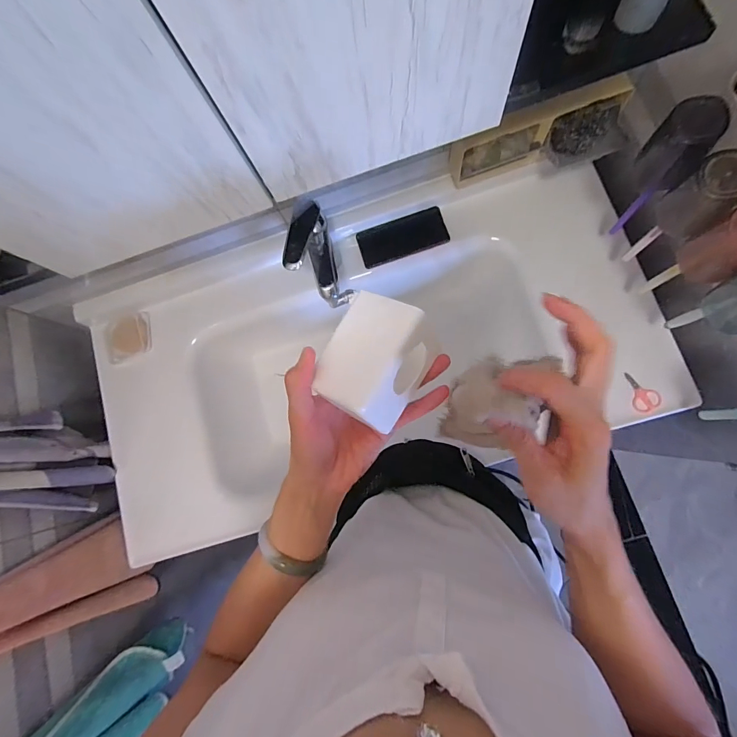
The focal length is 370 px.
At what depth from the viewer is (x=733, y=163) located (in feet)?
1.28

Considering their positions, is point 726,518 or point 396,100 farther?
point 726,518

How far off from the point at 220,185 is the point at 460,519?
1.439ft

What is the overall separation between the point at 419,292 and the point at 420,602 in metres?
0.54

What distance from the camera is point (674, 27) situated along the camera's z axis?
39.5cm

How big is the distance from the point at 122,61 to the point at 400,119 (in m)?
0.22

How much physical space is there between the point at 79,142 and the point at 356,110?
0.21 m

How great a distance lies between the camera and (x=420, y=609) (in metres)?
0.27

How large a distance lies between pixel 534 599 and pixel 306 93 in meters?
0.46

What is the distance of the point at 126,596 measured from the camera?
67.6cm

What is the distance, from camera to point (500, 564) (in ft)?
1.18

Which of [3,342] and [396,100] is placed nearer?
[396,100]

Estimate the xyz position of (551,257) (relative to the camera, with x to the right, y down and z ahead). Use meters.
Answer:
(0.340, -0.206, 0.688)

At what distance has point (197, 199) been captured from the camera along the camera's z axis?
35.6cm

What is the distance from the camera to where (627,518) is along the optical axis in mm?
1237

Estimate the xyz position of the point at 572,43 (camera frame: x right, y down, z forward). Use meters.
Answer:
(0.208, -0.332, 0.378)

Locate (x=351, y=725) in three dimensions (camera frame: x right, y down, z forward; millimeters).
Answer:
(-9, 183, 190)

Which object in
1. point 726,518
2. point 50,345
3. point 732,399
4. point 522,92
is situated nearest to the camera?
point 522,92

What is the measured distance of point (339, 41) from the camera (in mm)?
259

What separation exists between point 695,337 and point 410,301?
487 mm

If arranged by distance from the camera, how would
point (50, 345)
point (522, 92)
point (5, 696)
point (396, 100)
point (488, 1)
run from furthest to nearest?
point (50, 345) > point (5, 696) > point (522, 92) > point (396, 100) > point (488, 1)

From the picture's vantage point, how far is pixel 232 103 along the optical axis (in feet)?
0.92
